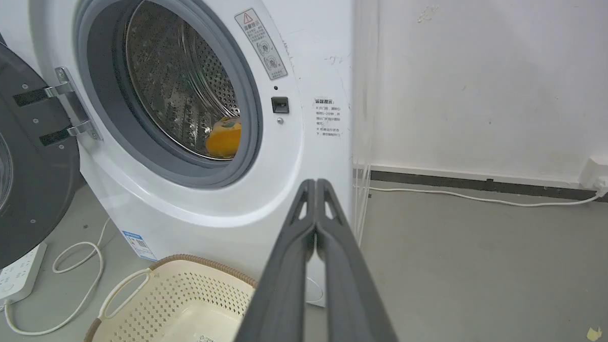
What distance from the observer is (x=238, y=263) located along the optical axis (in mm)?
544

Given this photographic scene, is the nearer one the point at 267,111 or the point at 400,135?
the point at 267,111

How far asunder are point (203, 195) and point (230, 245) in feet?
0.393

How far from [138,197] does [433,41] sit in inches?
32.35

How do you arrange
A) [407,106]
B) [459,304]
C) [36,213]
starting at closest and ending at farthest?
[36,213] → [459,304] → [407,106]

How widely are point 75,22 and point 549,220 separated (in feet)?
3.855

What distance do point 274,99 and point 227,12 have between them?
10.9 centimetres

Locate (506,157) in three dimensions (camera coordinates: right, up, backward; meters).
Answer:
(0.626, 0.041, -0.744)

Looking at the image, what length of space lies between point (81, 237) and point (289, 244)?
1.111 metres

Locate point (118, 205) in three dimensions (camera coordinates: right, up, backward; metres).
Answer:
(-0.435, -0.081, -0.579)

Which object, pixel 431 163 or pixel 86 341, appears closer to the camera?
pixel 86 341

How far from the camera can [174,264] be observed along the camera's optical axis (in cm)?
54.7

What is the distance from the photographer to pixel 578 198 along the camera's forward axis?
71.8 centimetres

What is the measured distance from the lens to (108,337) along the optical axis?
44.2 cm

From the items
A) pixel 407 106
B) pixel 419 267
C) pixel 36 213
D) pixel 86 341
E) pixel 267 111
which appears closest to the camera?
pixel 267 111

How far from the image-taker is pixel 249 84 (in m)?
0.324

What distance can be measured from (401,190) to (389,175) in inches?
2.84

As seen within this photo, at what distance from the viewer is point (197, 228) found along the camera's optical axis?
1.700 ft

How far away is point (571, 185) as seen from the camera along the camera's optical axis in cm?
71.1

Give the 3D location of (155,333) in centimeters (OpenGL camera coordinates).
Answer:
(-32.9, -36.0, -53.8)

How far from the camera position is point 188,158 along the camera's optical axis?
0.538 m

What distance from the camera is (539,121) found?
0.665m
